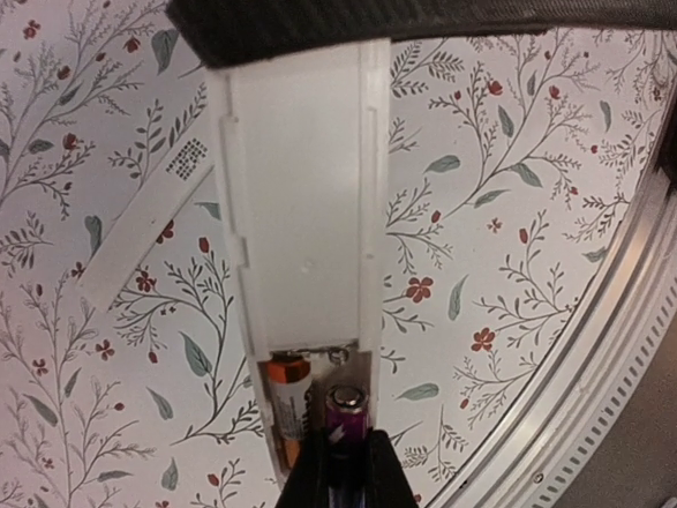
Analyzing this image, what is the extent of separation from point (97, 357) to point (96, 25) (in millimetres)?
232

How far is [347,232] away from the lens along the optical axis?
68 millimetres

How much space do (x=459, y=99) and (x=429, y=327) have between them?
0.513 ft

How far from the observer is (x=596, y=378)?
0.279 metres

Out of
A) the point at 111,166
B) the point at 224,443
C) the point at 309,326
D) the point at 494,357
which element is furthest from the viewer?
the point at 494,357

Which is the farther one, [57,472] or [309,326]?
[57,472]

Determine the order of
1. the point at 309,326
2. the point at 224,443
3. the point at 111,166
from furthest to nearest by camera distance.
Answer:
the point at 224,443 > the point at 111,166 > the point at 309,326

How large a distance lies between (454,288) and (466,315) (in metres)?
0.022

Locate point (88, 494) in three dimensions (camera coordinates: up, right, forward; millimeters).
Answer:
(-194, -201, 232)

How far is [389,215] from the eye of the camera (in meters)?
0.247

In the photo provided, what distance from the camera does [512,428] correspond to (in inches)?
10.66

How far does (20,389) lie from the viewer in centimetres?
22.0

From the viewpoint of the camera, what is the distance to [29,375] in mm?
221

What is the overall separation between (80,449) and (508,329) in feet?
1.093

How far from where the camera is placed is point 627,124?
269 millimetres

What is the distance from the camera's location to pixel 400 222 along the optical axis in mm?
248

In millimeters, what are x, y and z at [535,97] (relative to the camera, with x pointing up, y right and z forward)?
(117, 149, 255)

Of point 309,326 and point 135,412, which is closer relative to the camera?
point 309,326

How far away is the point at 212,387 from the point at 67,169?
0.577ft

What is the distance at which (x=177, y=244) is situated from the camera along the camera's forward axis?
231 mm

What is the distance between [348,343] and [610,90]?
1.111 feet

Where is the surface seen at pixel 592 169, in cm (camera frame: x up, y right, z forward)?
(6.7, 20.3, 26.6)
